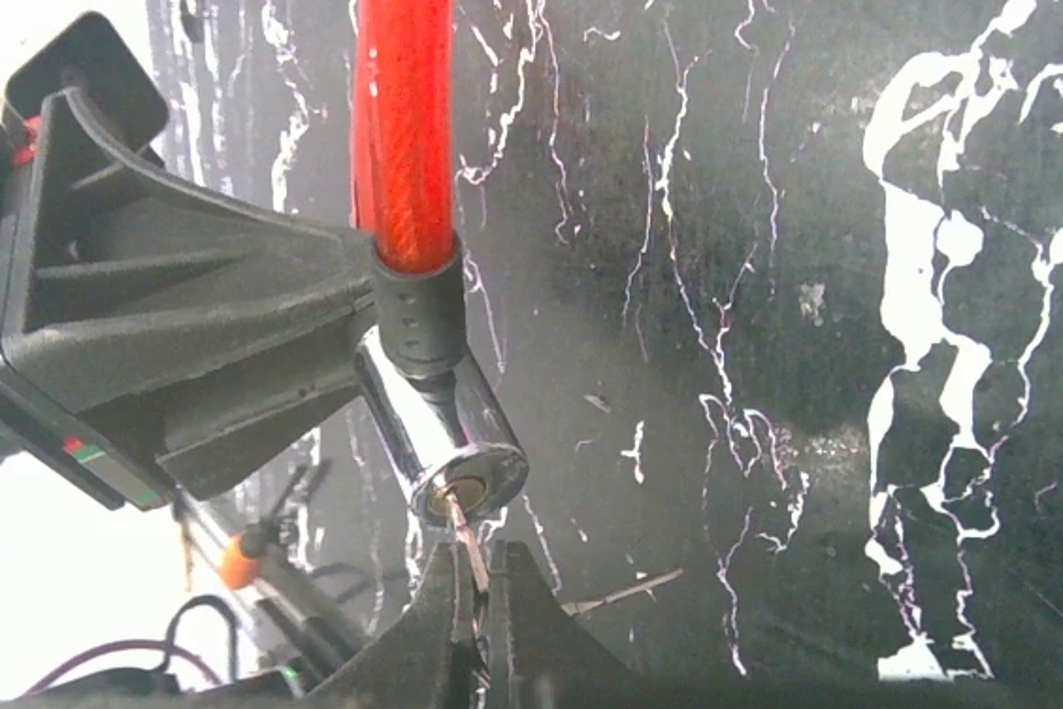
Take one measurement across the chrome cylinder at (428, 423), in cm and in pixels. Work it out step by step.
True size ~ 2.4 cm
Endpoints: (384, 442), (493, 396)
Size in pixels = sqrt((493 - 384)**2 + (442 - 396)**2) = 118 px
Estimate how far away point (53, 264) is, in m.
0.182
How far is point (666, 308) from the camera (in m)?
0.194
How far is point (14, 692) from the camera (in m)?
0.668
